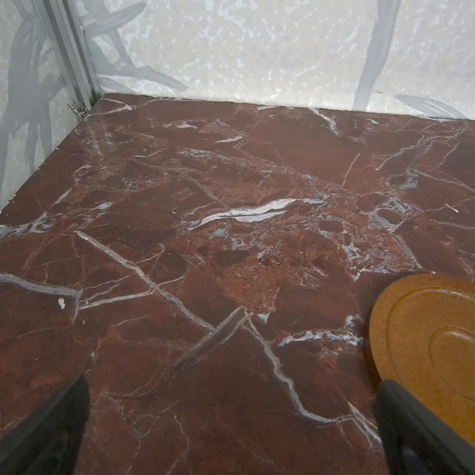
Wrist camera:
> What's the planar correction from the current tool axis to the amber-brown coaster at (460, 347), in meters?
right: 0.137 meters / down: 0.051 meters
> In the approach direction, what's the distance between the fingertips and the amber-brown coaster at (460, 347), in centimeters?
6.5 centimeters
